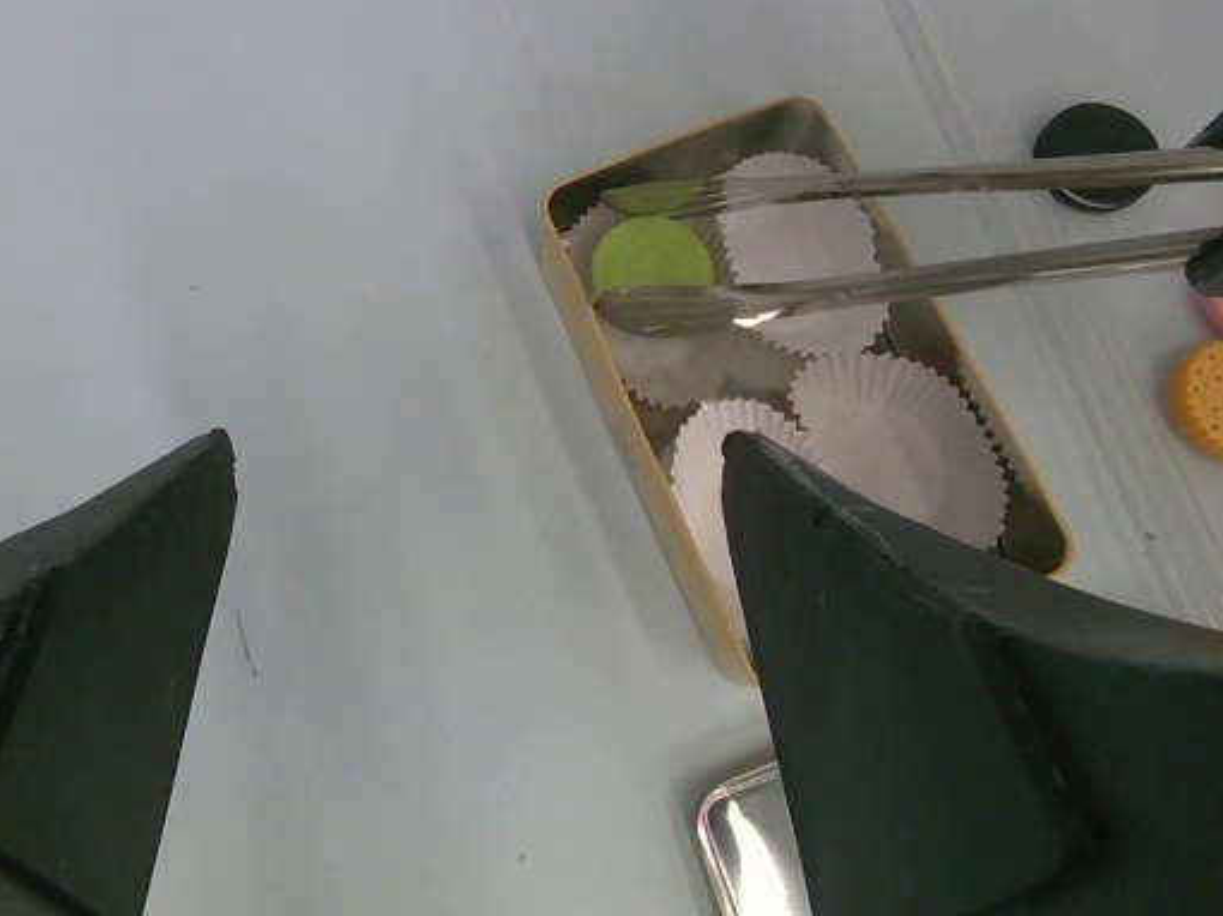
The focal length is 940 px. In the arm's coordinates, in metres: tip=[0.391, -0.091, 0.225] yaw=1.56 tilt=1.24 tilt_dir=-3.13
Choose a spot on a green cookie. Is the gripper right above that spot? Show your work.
Green cookie: at (651, 250)
Where the gripper would land: (514, 597)
Gap right in the image ≈ 0.055 m
Gap up in the image ≈ 0.125 m
Image right, in the arm's axes = (cos(yaw), sin(yaw)) = (cos(1.56), sin(1.56)) = (0.011, 1.000)
Image up, in the arm's axes = (-sin(yaw), cos(yaw)) = (-1.000, 0.011)
Move = gap right * image right + gap up * image up = 0.055 * (0.011, 1.000) + 0.125 * (-1.000, 0.011) = (-0.124, 0.056) m
Target = tip + move = (0.391, -0.091) + (-0.124, 0.056) = (0.267, -0.035) m
Distance to move = sqrt((-0.124)^2 + 0.056^2) = 0.136 m
Lined up (within 0.02 m)? 0.136 >= 0.02, so no
